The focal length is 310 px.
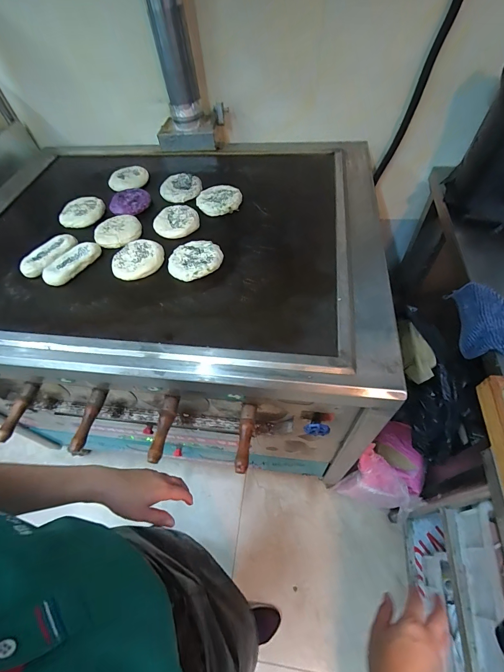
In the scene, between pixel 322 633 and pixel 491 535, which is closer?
pixel 491 535

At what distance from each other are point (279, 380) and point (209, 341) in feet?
0.607

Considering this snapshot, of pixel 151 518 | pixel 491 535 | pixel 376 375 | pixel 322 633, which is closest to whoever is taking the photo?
pixel 151 518

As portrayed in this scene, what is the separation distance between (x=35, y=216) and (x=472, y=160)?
5.058 ft

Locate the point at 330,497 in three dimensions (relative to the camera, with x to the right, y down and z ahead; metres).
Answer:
(0.314, 0.647, 1.244)

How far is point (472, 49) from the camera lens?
836 mm

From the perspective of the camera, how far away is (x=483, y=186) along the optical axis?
2.808 feet

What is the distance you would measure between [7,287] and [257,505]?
3.731ft

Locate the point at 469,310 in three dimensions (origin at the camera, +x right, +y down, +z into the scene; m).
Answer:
(0.566, -0.067, 0.809)

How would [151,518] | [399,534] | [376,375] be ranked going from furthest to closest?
[399,534] > [376,375] > [151,518]

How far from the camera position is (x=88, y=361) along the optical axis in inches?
24.06

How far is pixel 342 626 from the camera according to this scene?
1.042 m

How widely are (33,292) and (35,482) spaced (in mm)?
519

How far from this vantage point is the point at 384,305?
2.059ft

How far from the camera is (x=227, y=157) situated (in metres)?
1.053

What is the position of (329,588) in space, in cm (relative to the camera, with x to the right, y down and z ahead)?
(27.6, 89.8, 110.4)

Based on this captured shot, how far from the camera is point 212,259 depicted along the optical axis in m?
0.712

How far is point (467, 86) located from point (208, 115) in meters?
0.779

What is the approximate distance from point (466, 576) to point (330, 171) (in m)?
1.063

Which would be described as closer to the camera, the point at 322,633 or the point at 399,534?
the point at 322,633

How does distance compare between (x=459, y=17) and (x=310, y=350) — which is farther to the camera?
(x=459, y=17)

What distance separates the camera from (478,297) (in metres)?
0.799

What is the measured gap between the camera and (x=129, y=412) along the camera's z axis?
897 millimetres
